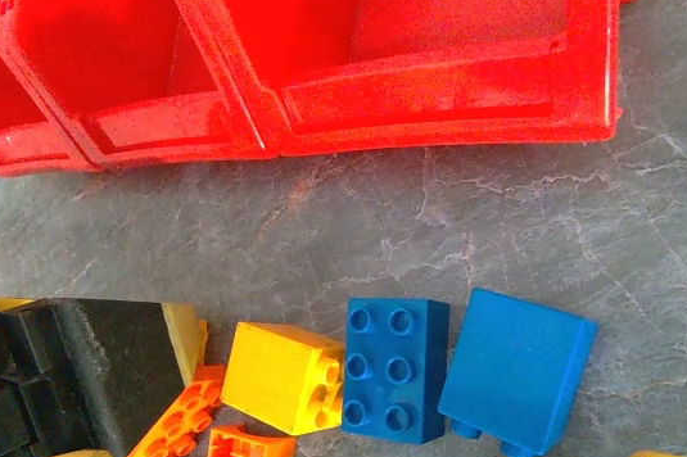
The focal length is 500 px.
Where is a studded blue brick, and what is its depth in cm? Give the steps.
Pixel: (396, 336)
Endpoints: (392, 439), (398, 300)
Size in the image = sqrt((398 - 392)^2 + (439 - 300)^2) = 139 px
Physical size ≈ 4.7 cm
Distance from the camera = focal length * physical size / size in the image = 500 * 4.7 / 139 = 16.9 cm
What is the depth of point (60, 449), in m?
0.163
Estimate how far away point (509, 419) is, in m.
0.137
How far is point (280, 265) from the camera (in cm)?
22.6
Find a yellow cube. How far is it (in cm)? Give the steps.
Pixel: (284, 371)
Endpoints: (229, 365), (340, 391)
Size in the image = sqrt((340 - 229)^2 + (391 - 365)^2) = 114 px
Physical size ≈ 4.4 cm
Distance from the camera = focal length * physical size / size in the image = 500 * 4.4 / 114 = 19.3 cm
